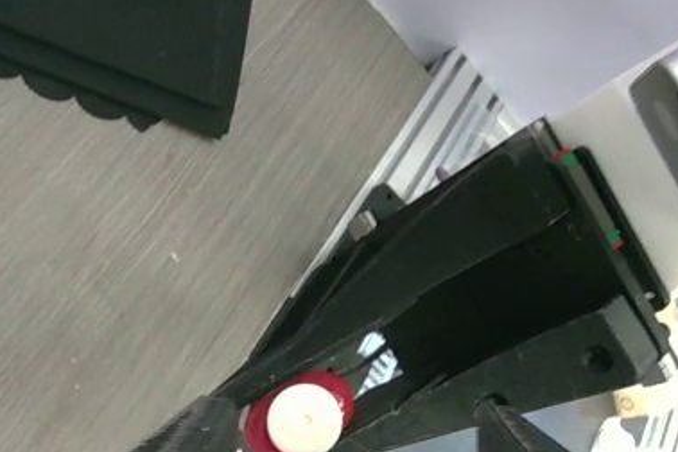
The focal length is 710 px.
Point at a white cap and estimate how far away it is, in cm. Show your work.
Location: (304, 420)
Edge pixels: (268, 422), (341, 422)
Size in the image = 341 − 268 = 73 px
Actual size ≈ 1.9 cm
Depth = focal length × actual size / size in the image = 710 × 1.9 / 73 = 18.5 cm
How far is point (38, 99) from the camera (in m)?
0.500
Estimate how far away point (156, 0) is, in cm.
55.7
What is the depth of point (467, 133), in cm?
77.4
